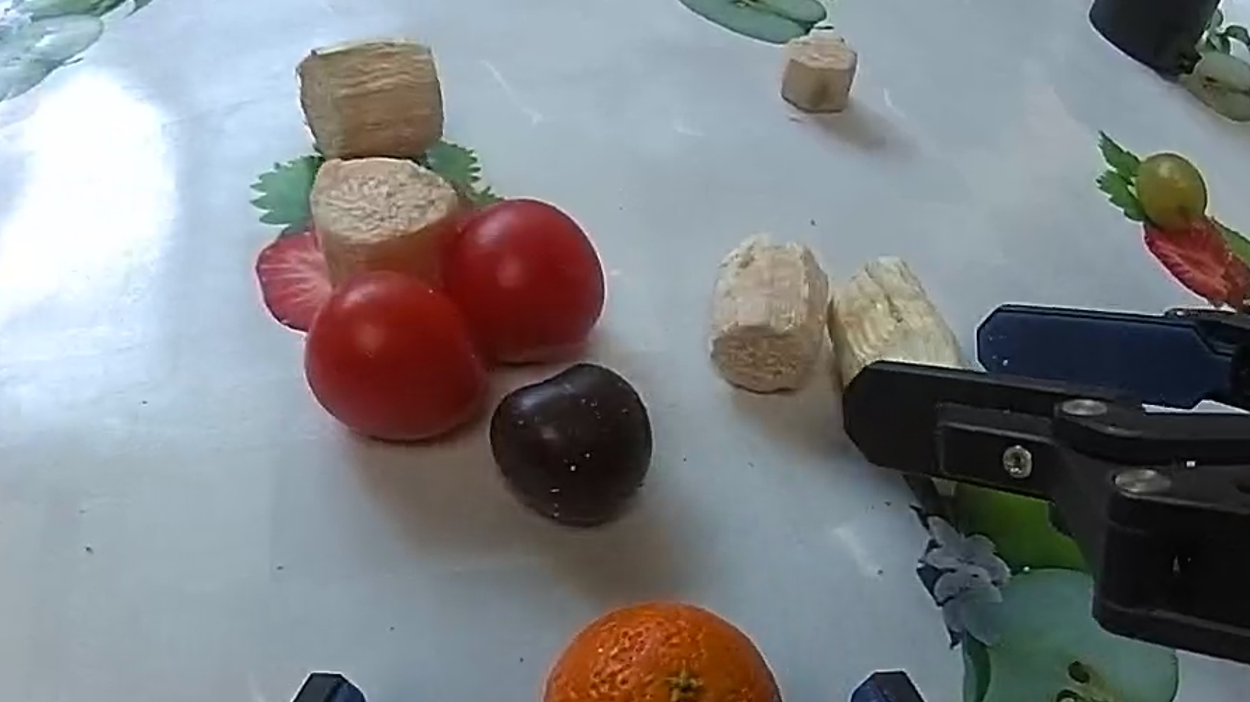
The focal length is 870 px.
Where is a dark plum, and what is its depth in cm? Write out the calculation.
Location: (569, 442)
Endpoints: (504, 482), (649, 418)
Size in pixels = sqrt((649 - 504)^2 + (482 - 418)^2) = 158 px
Real size: about 2.8 cm
Depth = focal length * real size / size in pixels = 870 * 2.8 / 158 = 15.4 cm
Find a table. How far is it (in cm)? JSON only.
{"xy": [114, 412], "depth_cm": 16.3}
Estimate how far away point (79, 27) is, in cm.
24.5
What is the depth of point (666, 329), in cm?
19.2
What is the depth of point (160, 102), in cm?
22.1
